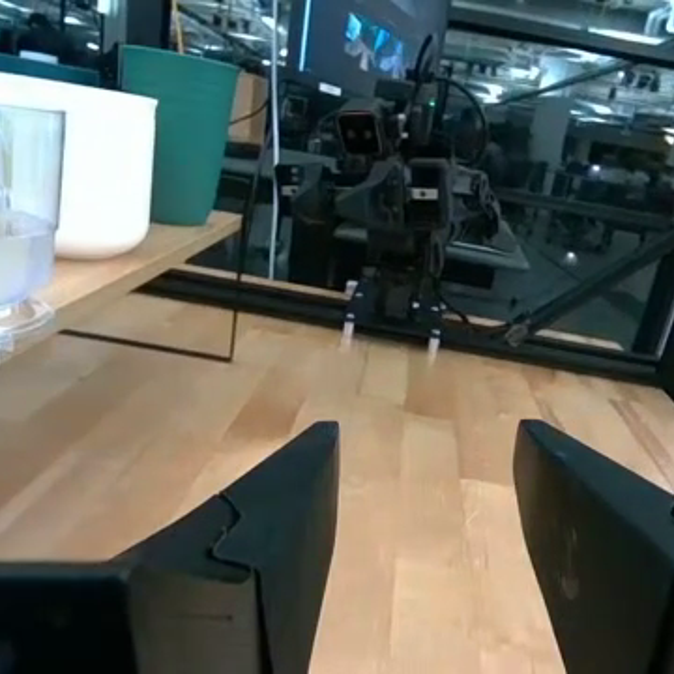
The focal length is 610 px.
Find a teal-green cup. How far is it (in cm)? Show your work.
Position in the image: (190, 83)
Edges: (153, 218), (181, 55)
Size in pixels = √((181 - 153)² + (218 - 55)²) = 165 px
Actual size ≈ 12.1 cm
Distance = focal length × actual size / size in pixels = 610 × 12.1 / 165 = 44.7 cm
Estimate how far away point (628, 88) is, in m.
3.582
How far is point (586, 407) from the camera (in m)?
0.679
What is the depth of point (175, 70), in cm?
43.8
